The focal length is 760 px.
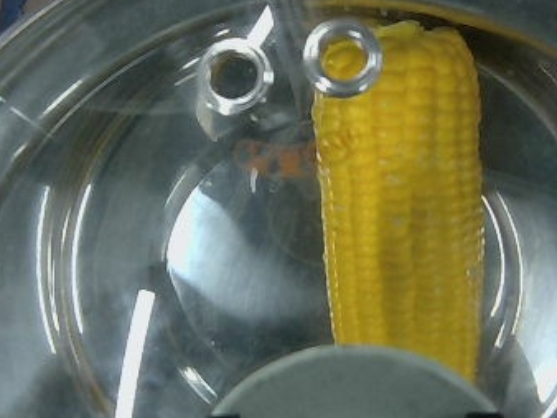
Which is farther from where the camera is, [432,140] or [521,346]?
[521,346]

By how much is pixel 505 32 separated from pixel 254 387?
0.353 feet

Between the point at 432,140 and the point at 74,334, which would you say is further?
the point at 74,334

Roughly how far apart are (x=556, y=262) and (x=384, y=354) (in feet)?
0.387

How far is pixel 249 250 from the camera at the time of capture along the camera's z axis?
261mm

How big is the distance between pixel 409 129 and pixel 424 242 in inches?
1.38

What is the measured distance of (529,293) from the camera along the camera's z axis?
0.262 m

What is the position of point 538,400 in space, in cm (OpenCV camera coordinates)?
(9.3, 6.9, 27.4)

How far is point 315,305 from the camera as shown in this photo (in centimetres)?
27.5

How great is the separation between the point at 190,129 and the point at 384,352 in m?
0.112

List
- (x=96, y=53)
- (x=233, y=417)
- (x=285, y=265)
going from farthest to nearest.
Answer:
(x=285, y=265)
(x=96, y=53)
(x=233, y=417)

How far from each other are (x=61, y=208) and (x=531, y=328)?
16.4 cm

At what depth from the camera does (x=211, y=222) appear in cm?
25.8

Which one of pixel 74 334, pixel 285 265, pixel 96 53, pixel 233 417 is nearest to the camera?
pixel 233 417

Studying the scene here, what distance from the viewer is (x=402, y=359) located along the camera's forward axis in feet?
0.512

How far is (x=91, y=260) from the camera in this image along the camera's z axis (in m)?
0.241

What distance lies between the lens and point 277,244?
261mm

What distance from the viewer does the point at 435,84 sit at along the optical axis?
0.686 feet

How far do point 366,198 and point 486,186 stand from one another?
0.170 ft

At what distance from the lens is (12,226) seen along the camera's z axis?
0.205 meters

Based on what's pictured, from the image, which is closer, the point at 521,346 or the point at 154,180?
the point at 154,180

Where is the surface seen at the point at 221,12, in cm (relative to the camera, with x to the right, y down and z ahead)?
(-1.4, -4.8, 18.4)

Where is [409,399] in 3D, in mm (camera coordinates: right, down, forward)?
(26, 38, 151)
